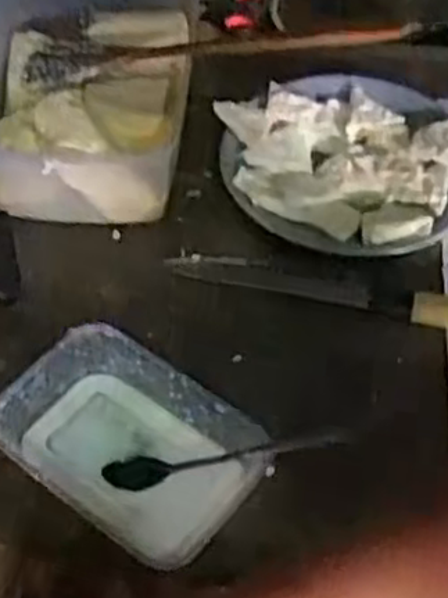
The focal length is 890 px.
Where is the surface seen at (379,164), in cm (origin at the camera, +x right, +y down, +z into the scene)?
(13.3, -11.6, 77.3)

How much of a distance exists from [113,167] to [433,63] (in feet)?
1.269

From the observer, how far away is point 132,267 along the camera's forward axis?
726 millimetres

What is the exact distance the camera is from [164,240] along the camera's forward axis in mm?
749

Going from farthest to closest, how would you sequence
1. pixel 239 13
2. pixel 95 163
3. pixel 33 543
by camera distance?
pixel 239 13, pixel 95 163, pixel 33 543

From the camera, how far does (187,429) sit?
620mm

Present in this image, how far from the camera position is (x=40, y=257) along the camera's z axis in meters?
0.717

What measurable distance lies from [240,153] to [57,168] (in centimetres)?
16.9

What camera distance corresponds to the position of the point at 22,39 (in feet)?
2.672

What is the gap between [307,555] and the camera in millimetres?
563

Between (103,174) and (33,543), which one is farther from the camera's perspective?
(103,174)

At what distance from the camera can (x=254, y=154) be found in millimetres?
771

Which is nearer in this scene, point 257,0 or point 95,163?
point 95,163

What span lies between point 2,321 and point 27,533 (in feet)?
0.597

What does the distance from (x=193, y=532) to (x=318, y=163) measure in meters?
0.362

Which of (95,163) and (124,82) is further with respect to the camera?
(124,82)

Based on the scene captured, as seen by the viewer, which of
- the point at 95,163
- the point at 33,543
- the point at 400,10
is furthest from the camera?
the point at 400,10

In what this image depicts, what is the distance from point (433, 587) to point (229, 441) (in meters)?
0.218

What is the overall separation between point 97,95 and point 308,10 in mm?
516

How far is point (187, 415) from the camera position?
2.027ft

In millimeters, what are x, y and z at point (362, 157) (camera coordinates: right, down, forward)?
(119, -122, 776)

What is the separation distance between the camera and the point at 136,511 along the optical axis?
1.900 ft

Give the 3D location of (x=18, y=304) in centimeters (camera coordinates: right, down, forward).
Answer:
(-16.2, 0.4, 69.3)
